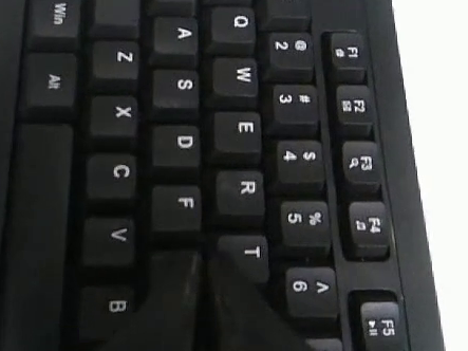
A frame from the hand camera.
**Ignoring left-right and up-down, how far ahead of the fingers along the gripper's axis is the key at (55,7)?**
I'd say 8 centimeters.

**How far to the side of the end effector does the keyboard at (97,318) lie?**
Roughly 3 centimeters to the left for the keyboard.

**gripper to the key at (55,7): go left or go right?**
Left, judging by the image.

